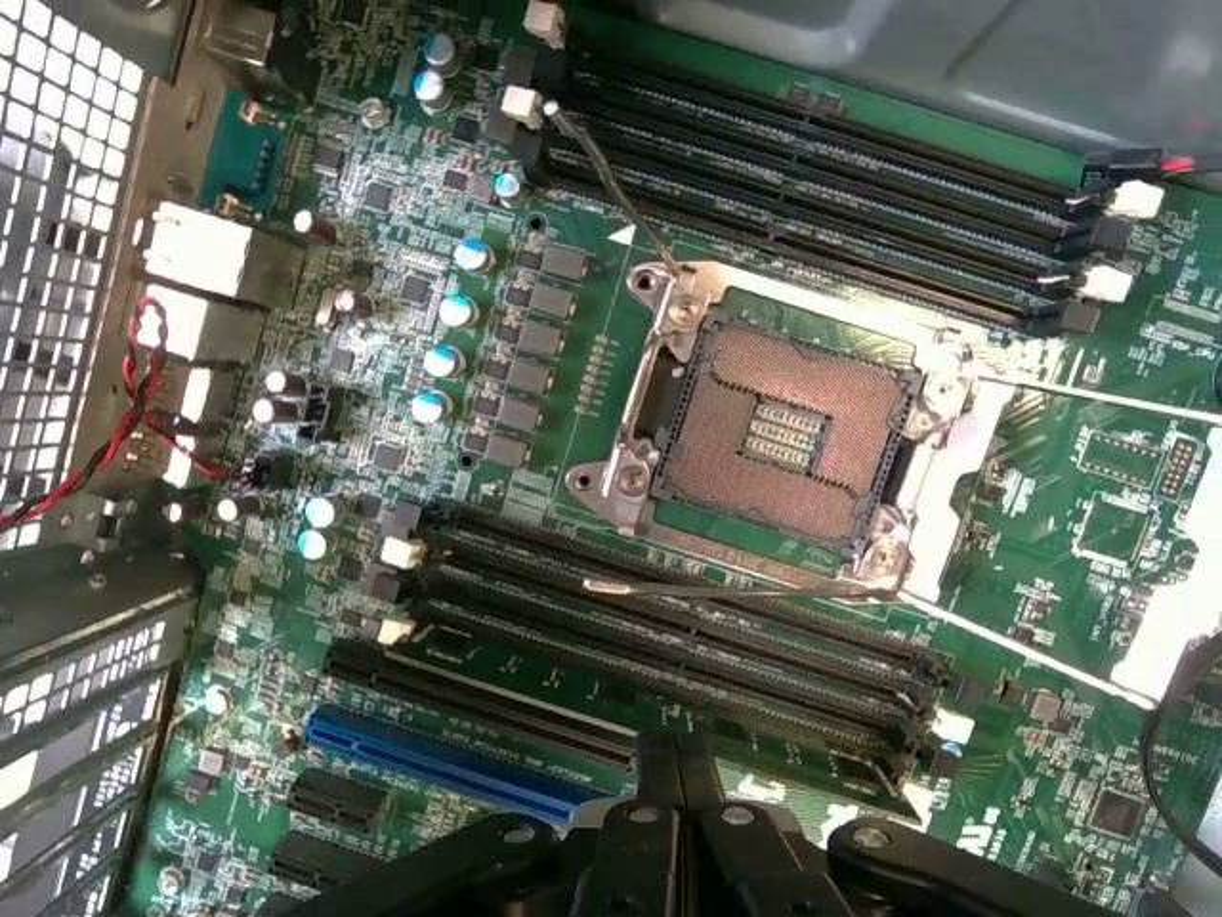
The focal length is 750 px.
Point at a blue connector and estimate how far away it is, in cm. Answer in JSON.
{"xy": [449, 753], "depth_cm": 21.1}
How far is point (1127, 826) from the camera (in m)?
0.208
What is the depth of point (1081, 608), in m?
0.203
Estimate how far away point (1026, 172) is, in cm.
19.1
